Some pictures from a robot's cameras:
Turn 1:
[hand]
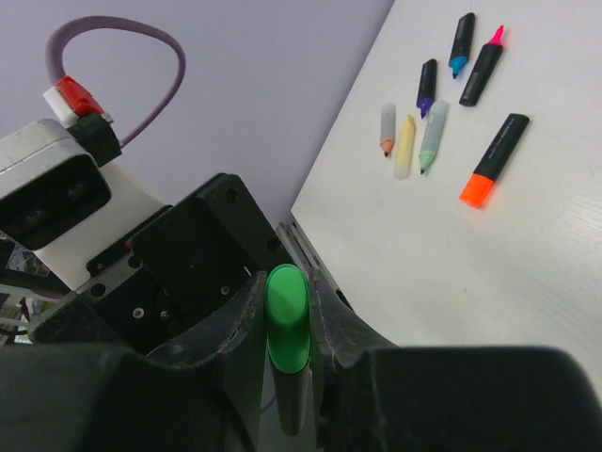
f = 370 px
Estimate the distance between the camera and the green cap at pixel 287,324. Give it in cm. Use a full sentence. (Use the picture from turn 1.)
Along the camera's viewing axis, the green cap at pixel 287,324 is 12.4cm out.

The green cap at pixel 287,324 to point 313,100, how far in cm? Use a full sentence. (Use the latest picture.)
The distance of the green cap at pixel 287,324 from point 313,100 is about 72.0cm.

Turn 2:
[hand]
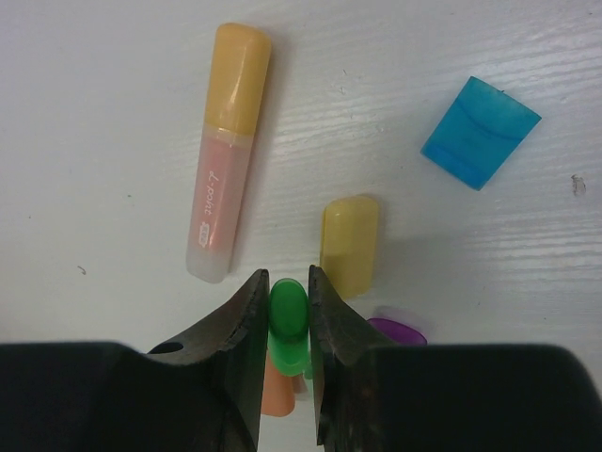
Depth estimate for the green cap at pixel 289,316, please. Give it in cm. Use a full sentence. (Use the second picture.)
From where the picture was taken, the green cap at pixel 289,316 is about 13.0cm away.

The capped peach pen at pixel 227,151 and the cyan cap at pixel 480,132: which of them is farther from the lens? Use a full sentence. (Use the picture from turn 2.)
Of the capped peach pen at pixel 227,151 and the cyan cap at pixel 480,132, the more remote from the camera is the capped peach pen.

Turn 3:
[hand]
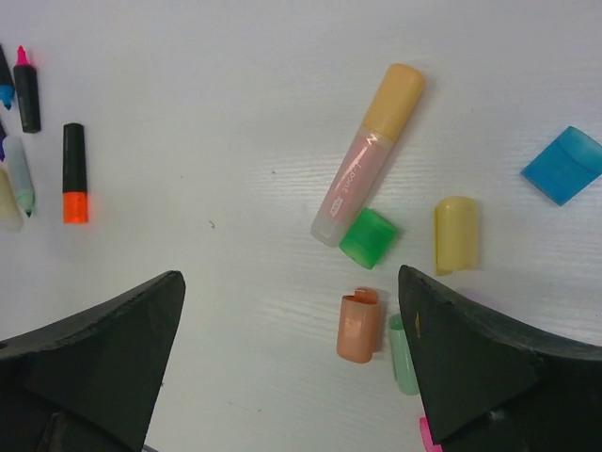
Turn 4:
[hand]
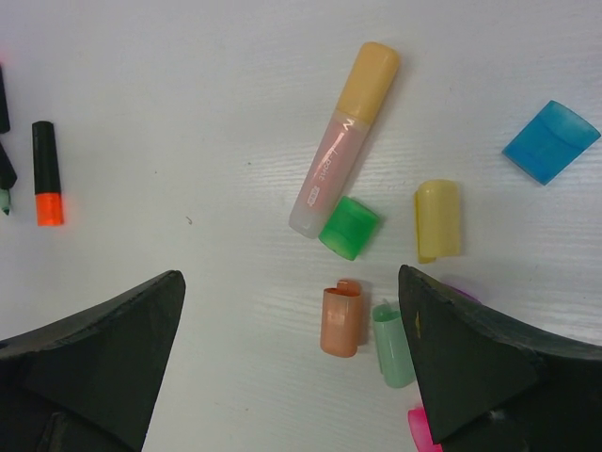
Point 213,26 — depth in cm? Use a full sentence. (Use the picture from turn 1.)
Relative to the camera, point 213,26 sits at a depth of 66.7cm.

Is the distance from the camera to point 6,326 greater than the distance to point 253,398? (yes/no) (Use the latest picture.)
Yes.

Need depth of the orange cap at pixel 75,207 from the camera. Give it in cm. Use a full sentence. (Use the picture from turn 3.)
The orange cap at pixel 75,207 has a depth from the camera of 38.1cm.

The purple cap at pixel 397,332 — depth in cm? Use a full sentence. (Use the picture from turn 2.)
Looking through the camera, the purple cap at pixel 397,332 is about 16.0cm away.

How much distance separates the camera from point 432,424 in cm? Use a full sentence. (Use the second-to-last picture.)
Point 432,424 appears at a camera distance of 11.1cm.

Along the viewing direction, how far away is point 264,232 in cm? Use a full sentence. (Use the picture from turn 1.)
The z-distance from the camera to point 264,232 is 19.0cm.

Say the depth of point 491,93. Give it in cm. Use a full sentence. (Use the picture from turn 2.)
The distance from the camera to point 491,93 is 11.7cm.

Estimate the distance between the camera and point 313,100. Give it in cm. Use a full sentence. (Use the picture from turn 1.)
The distance from the camera to point 313,100 is 77.8cm.

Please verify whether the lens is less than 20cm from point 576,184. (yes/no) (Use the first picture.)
No.

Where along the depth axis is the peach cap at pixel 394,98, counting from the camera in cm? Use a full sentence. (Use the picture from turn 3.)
The camera is separated from the peach cap at pixel 394,98 by 21.0cm.

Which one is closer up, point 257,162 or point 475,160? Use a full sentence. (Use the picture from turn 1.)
From the camera's viewpoint, the closer of point 257,162 and point 475,160 is point 475,160.

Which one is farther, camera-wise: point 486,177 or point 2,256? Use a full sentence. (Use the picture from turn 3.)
Between point 486,177 and point 2,256, the greater distance from the camera belongs to point 2,256.

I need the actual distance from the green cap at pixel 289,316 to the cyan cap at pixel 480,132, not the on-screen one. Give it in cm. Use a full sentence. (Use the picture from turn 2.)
The actual distance between the green cap at pixel 289,316 and the cyan cap at pixel 480,132 is close to 8.9cm.

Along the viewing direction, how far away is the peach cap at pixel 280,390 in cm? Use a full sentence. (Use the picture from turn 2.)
Along the camera's viewing axis, the peach cap at pixel 280,390 is 18.0cm out.

